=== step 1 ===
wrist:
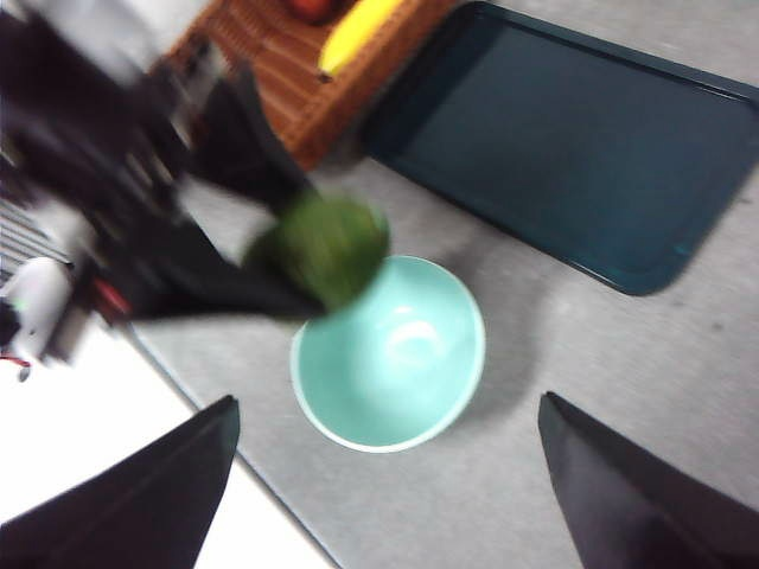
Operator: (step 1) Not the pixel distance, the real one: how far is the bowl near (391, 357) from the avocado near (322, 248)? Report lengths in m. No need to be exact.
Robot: 0.17 m
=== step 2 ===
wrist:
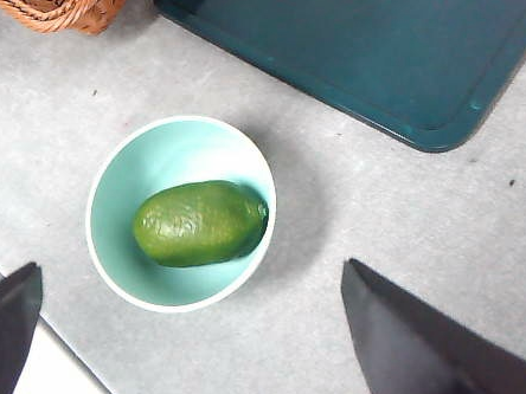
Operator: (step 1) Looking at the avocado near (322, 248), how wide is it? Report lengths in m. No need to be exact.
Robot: 0.05 m
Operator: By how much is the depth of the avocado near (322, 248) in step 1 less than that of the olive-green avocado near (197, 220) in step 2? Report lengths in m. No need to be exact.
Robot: 0.09 m
